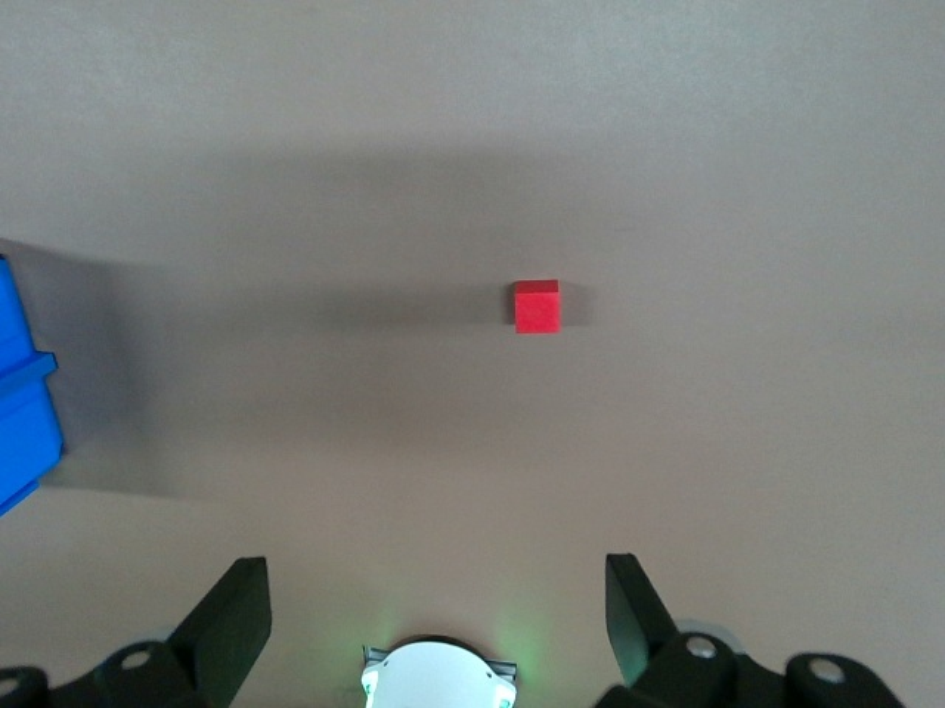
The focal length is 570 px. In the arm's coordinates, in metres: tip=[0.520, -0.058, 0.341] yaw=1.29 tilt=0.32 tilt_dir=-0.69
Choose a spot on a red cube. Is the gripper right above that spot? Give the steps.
Red cube: at (539, 306)
Going straight down, the gripper lands at: (512, 261)
Gap right in the image ≈ 0.025 m
Gap up in the image ≈ -0.028 m
Image right, in the arm's axes = (cos(yaw), sin(yaw)) = (cos(1.29), sin(1.29)) = (0.277, 0.961)
Image up, in the arm's axes = (-sin(yaw), cos(yaw)) = (-0.961, 0.277)
Move = gap right · image right + gap up · image up = 0.025 · (0.277, 0.961) + (-0.028) · (-0.961, 0.277) = (0.034, 0.016) m
Target = tip + move = (0.520, -0.058) + (0.034, 0.016) = (0.554, -0.042) m
Distance to move = √(0.034² + 0.016²) = 0.038 m
Lined up (within 0.02 m)? 0.038 ≥ 0.02, so no
